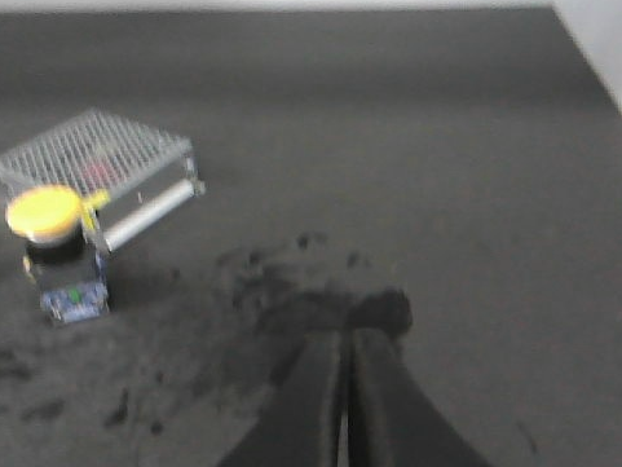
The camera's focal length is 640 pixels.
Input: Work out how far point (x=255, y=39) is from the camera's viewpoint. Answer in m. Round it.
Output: approximately 0.76 m
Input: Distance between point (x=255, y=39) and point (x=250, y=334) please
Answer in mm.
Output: approximately 483 mm
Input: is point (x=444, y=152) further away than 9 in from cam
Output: yep
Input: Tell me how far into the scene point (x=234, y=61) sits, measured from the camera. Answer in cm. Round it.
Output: approximately 71 cm
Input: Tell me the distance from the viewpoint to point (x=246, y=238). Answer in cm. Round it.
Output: approximately 45 cm
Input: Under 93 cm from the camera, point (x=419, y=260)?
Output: yep
